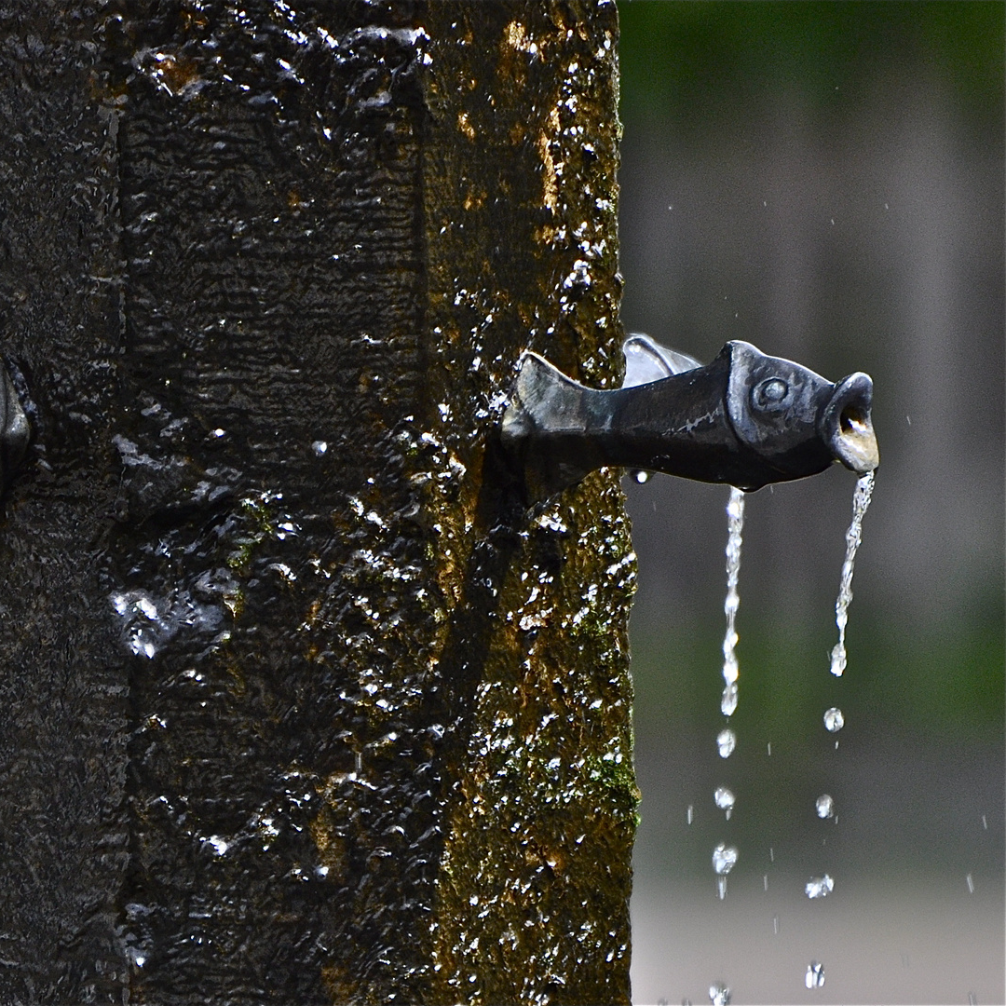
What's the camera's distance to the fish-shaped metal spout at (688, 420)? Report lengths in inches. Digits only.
44.1

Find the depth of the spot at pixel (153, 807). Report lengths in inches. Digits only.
45.2

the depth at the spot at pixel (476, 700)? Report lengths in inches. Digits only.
46.4

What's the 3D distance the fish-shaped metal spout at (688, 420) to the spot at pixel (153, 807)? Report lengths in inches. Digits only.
11.1

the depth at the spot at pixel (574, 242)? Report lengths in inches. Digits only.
48.2

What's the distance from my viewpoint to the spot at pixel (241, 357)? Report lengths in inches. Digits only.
45.3

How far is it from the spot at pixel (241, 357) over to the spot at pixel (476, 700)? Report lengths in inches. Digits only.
7.3

